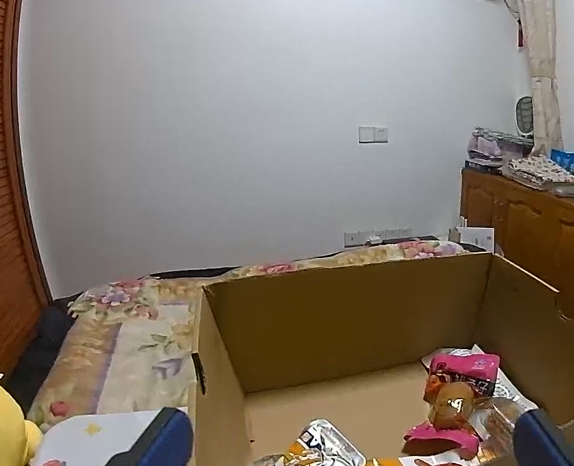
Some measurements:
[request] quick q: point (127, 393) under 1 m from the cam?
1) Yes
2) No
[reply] 1) Yes
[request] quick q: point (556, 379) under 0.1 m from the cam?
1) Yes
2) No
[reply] 2) No
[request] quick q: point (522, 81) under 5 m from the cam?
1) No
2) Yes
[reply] 2) Yes
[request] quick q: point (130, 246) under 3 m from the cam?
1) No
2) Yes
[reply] 2) Yes
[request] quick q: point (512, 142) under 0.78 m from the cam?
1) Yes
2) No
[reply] 2) No
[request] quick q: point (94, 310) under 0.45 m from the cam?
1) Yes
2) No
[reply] 2) No
